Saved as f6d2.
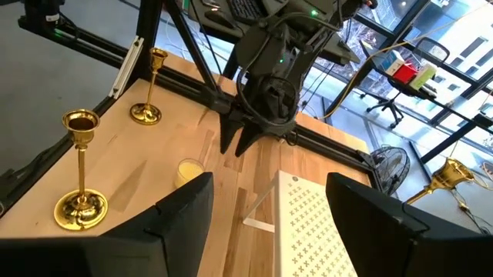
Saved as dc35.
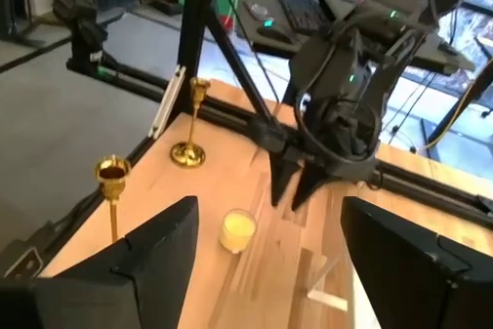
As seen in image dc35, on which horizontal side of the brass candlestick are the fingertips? Right.
